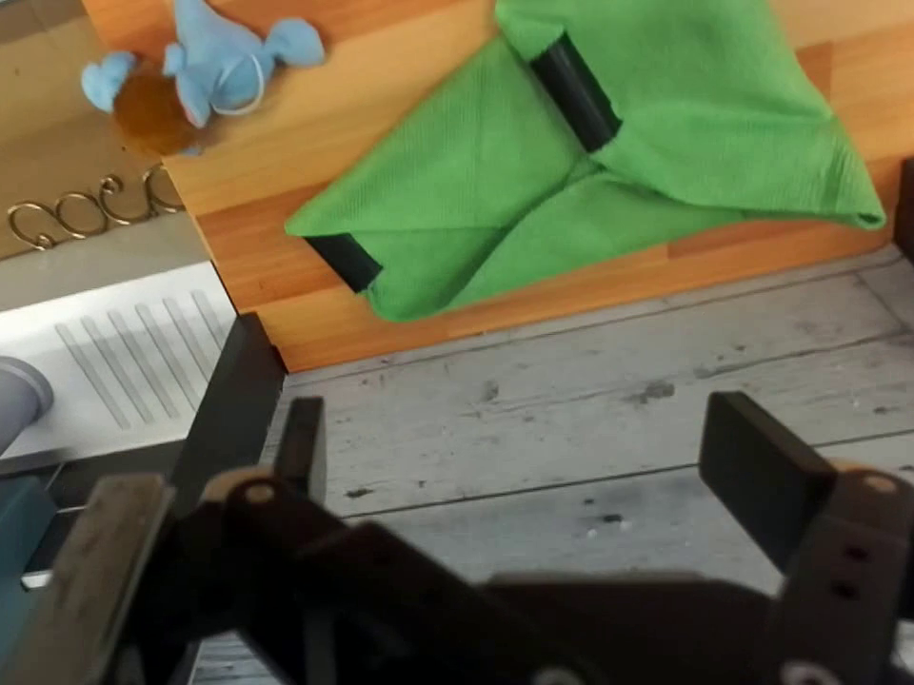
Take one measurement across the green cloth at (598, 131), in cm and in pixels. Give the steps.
Actual size ≈ 21.5 cm
Edges: (334, 183), (815, 89)
Size in pixels = √((815 - 334)² + (183 - 89)²) = 490 px
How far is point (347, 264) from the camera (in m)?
0.38
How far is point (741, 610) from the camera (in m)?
0.09
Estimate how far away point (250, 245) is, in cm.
39.0
